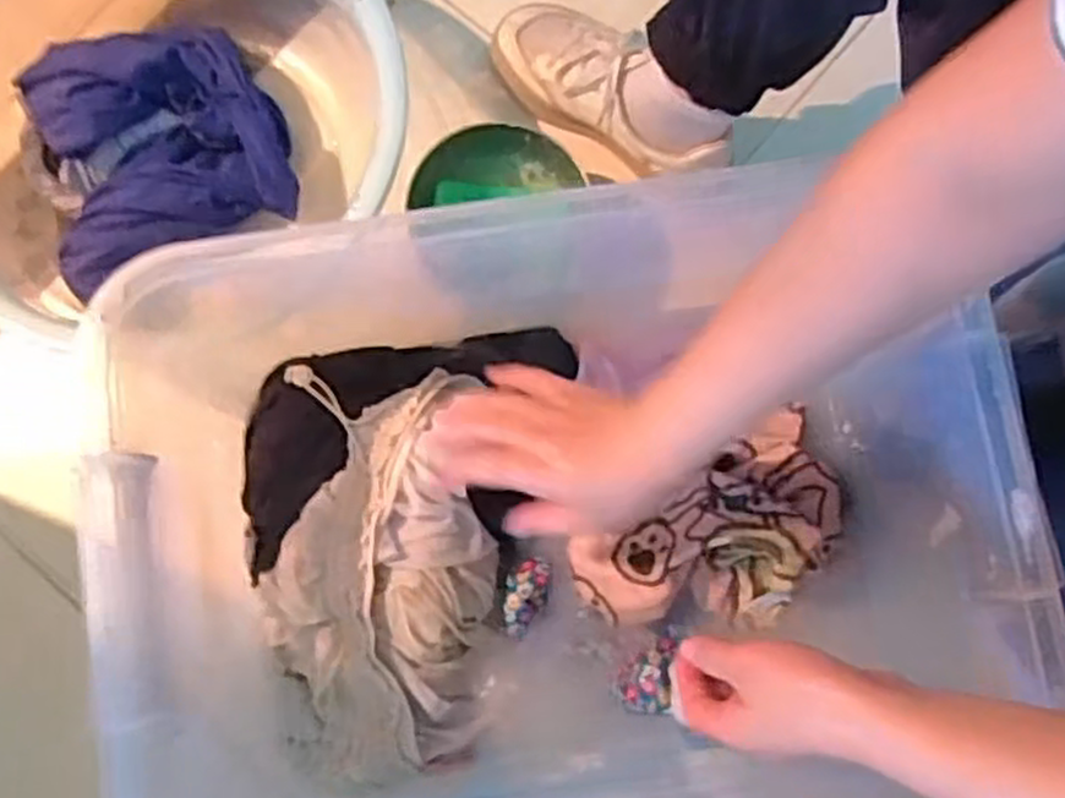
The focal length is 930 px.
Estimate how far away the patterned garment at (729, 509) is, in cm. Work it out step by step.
Opposite edges: (603, 618), (834, 476)
Actual size ≈ 18.1 cm
Size in pixels = √((834 − 603)² + (618 − 476)²) = 271 px
Distance from the camera = focal length × actual size / size in pixels = 930 × 18.1 / 271 = 62.1 cm
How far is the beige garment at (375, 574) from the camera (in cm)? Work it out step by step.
Opposite edges: (383, 400), (380, 784)
Actual size ≈ 25.3 cm
Size in pixels = √((383 − 380)² + (784 − 400)²) = 384 px
Distance from the camera = focal length × actual size / size in pixels = 930 × 25.3 / 384 = 61.3 cm
